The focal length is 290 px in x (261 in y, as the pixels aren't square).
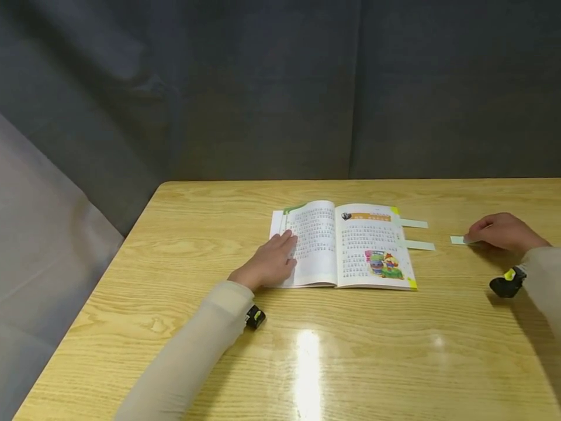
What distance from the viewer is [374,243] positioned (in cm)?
53.6

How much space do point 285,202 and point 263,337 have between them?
0.327 m

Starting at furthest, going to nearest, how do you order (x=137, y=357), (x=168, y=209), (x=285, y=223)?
(x=168, y=209) → (x=285, y=223) → (x=137, y=357)

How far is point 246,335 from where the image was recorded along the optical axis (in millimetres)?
479

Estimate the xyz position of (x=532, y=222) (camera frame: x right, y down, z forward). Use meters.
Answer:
(0.491, 0.027, 0.539)

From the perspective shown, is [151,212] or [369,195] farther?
[151,212]

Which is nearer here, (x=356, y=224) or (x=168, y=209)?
(x=356, y=224)

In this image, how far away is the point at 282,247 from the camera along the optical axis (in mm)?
538

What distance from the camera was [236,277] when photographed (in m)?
0.451

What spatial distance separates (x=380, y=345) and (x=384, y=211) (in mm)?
292

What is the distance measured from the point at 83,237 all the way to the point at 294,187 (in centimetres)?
45.6

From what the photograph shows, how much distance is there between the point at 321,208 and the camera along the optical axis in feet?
1.989

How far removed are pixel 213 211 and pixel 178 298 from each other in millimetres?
245

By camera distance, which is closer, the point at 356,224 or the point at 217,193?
the point at 356,224

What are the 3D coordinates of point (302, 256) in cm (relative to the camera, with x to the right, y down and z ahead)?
(4.2, 9.8, 54.6)

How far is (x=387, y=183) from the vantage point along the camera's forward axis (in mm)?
670

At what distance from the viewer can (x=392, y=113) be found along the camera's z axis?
0.594 m

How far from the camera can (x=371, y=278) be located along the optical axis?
489mm

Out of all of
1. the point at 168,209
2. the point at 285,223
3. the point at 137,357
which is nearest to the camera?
the point at 137,357

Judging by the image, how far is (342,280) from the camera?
500 millimetres

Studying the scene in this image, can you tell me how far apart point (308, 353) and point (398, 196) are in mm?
405

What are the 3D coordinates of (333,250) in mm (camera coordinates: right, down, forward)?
(100, 84, 535)

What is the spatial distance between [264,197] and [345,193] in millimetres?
197
